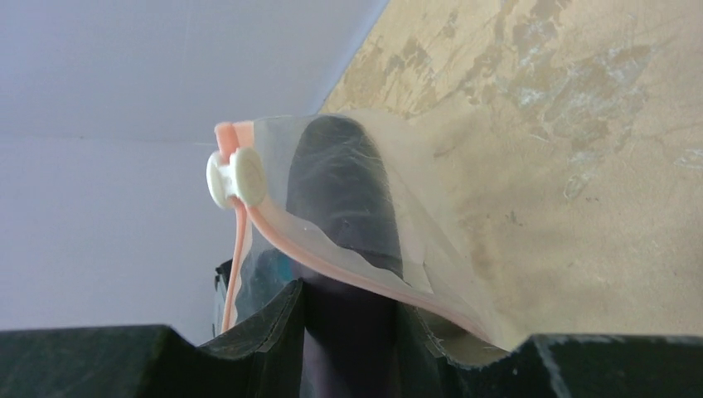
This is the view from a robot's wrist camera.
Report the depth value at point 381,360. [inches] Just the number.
5.0
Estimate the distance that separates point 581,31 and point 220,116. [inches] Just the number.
23.3
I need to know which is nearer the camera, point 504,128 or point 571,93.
point 571,93
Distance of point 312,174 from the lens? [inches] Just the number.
5.7
